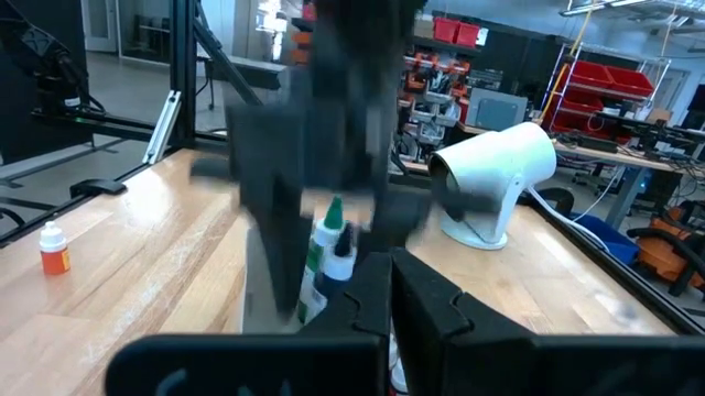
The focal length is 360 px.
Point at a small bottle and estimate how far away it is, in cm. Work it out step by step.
Location: (52, 240)
Edges: (49, 221), (57, 274)
Apparent span = sqrt((57 - 49)**2 + (274 - 221)**2) = 54 px
True span ~ 4.9 cm
Depth = focal length * true span / apparent span = 360 * 4.9 / 54 = 32.7 cm
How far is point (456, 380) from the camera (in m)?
0.055
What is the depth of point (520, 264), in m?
0.492
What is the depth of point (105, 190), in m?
0.471
